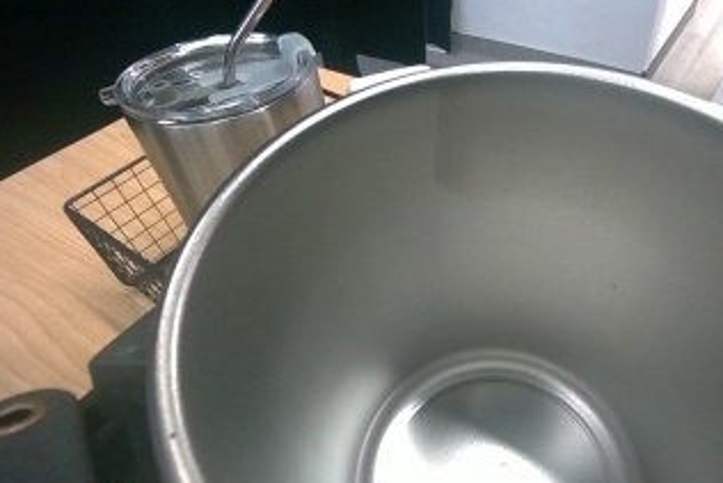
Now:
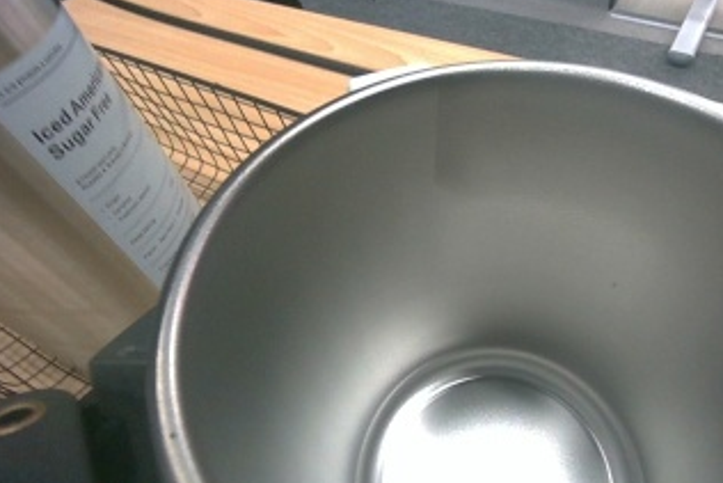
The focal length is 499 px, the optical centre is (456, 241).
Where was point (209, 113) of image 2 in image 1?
hidden
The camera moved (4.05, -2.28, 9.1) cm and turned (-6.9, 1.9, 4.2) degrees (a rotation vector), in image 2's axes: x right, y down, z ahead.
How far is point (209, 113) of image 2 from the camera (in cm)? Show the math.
Same point in image 1: hidden, so can't triangulate
Depth ≈ 34.2 cm
